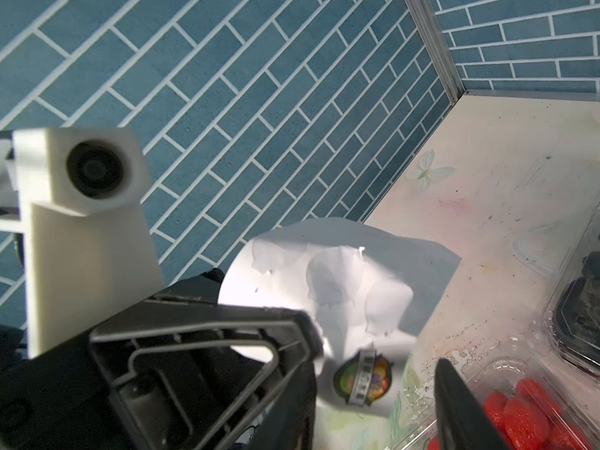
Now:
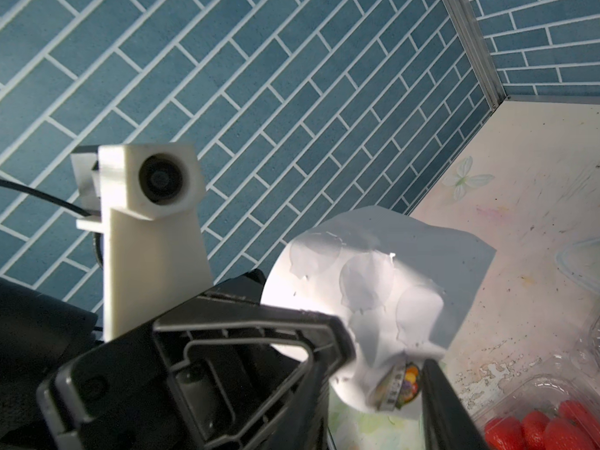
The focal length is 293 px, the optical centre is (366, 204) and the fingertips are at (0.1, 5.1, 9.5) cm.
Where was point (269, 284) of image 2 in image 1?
[227, 281]
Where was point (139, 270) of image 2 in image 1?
[71, 275]
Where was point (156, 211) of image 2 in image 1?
[90, 205]
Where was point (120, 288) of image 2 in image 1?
[46, 295]
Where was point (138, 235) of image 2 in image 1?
[68, 234]
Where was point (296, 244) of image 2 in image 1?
[258, 241]
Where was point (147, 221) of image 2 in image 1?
[80, 217]
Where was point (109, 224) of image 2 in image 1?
[30, 221]
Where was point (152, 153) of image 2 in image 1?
[83, 139]
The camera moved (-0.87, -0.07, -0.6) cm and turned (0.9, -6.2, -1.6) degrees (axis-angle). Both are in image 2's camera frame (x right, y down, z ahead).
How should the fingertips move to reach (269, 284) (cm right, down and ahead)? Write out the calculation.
Match in image 1: (227, 281)
Lens distortion: small
Without the rotation = (227, 281) rotated by (-0.9, 6.2, 1.6) degrees = (262, 279)
Parallax in x = 262 − 269 = -7 px, too small to triangulate
Depth by eye ≈ 10.7 cm
Right of the camera ≈ -3.5 cm
Down from the camera ≈ 2.7 cm
Offset = (right, down, depth) − fingertips = (-3.5, 2.7, 10.7) − (0.1, 5.1, 9.5) = (-3.6, -2.4, 1.2) cm
Would the fingertips close on that exact spot? no
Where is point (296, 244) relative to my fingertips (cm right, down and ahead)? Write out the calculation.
Match in image 1: (258, 241)
Lens distortion: small
Without the rotation = (258, 241) rotated by (-0.9, 6.2, 1.6) degrees = (292, 242)
Parallax in x = 292 − 296 = -4 px, too small to triangulate
Depth by eye ≈ 10.8 cm
Right of the camera = (x − centre x) × depth ÷ focal length = (296 − 366) × 10.8 ÷ 293 = -2.6 cm
Down from the camera = (y − centre y) × depth ÷ focal length = (244 − 204) × 10.8 ÷ 293 = 1.5 cm
Offset = (right, down, depth) − fingertips = (-2.6, 1.5, 10.8) − (0.1, 5.1, 9.5) = (-2.7, -3.6, 1.3) cm
Would the fingertips close on that exact spot? no
